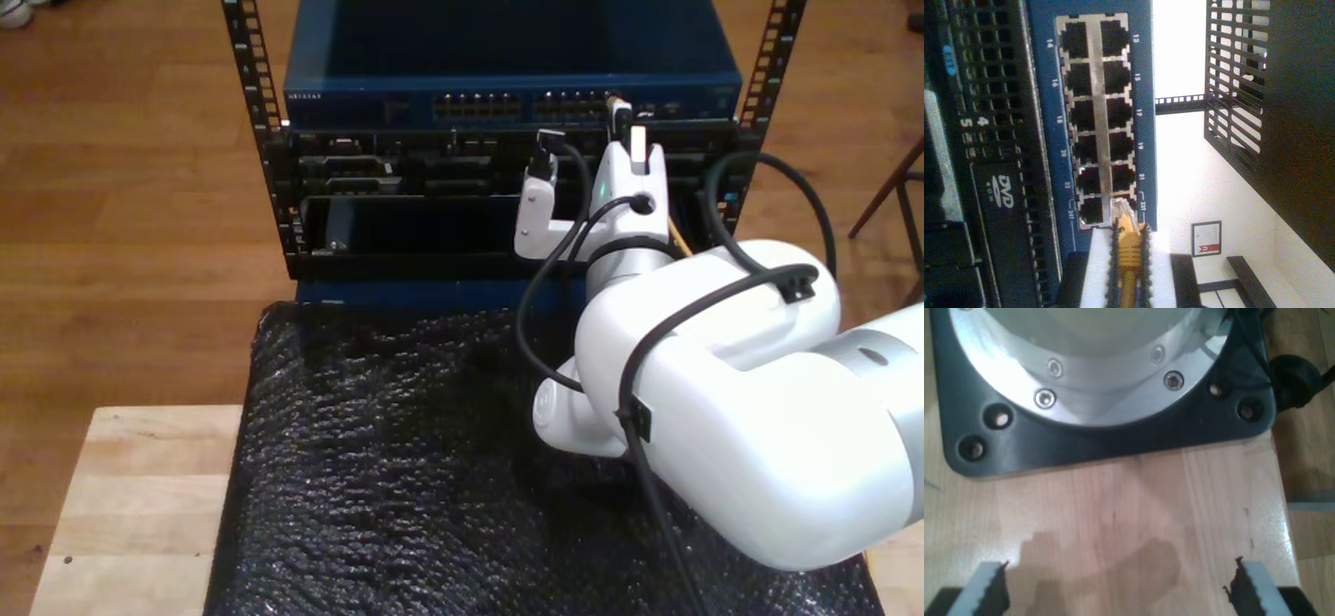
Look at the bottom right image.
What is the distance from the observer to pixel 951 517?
172 mm

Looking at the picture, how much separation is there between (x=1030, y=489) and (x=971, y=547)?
35 mm

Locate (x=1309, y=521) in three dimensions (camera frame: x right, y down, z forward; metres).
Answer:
(0.417, 0.133, 0.920)

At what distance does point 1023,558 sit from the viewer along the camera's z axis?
0.565 feet

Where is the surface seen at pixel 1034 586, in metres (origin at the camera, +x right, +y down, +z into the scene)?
(-0.042, 0.053, 0.171)

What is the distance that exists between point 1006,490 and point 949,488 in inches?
0.96

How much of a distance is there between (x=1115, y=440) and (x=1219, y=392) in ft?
0.158

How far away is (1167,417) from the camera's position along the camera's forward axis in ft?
0.528

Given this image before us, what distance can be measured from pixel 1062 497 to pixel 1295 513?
0.860 m

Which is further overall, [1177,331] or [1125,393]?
[1125,393]

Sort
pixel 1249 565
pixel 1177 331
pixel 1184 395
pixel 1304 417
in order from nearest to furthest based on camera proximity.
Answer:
pixel 1177 331 < pixel 1249 565 < pixel 1184 395 < pixel 1304 417

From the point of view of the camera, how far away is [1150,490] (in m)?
0.177

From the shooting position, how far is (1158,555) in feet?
0.573

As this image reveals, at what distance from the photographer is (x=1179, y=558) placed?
0.574 feet

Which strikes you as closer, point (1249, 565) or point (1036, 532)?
point (1249, 565)

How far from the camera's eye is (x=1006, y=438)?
17.2cm

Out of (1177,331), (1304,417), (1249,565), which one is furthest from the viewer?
(1304,417)

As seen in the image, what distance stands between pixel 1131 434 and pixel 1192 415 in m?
0.028

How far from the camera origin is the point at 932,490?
173mm

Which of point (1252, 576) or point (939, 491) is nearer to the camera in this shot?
point (1252, 576)

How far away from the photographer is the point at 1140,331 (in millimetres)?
91

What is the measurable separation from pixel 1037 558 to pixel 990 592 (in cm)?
6.1

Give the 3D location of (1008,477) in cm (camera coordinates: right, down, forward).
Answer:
(-5.4, 0.6, 17.5)
